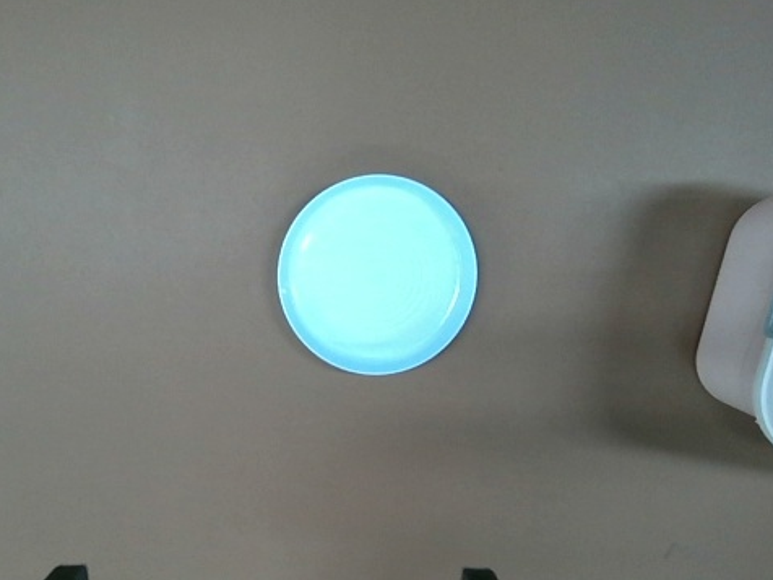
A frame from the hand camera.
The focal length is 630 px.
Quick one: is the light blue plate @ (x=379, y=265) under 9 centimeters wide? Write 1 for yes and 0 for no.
0

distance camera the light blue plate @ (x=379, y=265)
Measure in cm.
approximately 59.9 centimeters

